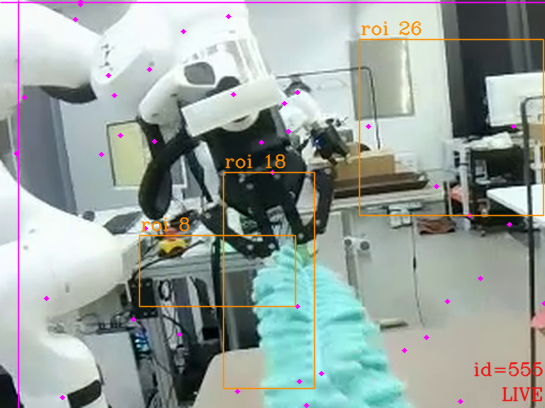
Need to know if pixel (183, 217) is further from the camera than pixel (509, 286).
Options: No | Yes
No
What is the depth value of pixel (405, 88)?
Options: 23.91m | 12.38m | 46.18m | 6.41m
6.41m
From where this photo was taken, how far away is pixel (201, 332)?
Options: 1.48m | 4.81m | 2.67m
2.67m
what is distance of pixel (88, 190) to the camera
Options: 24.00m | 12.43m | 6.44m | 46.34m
6.44m
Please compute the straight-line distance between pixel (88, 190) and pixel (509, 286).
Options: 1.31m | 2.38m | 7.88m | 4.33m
4.33m
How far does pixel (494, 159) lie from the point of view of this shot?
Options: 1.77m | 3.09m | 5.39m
5.39m
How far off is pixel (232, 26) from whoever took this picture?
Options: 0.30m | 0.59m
0.59m
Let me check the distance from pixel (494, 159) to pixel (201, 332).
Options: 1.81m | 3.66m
3.66m
